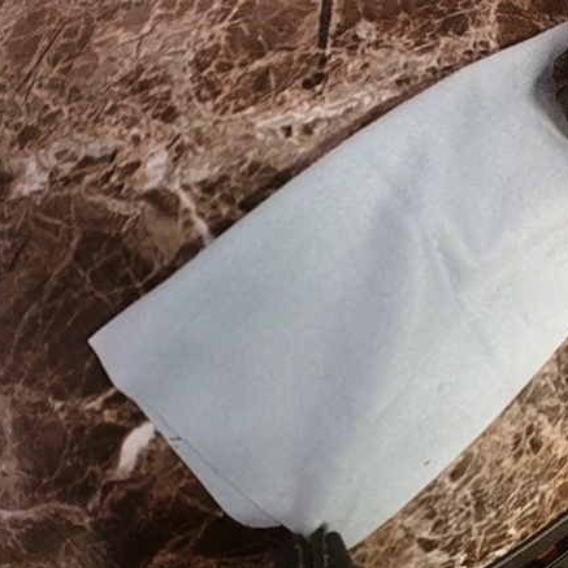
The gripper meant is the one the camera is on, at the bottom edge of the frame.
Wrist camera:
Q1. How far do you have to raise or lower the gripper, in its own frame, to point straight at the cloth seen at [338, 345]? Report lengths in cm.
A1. up 4.6 cm

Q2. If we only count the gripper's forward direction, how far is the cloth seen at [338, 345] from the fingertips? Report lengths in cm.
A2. roughly 1.4 cm

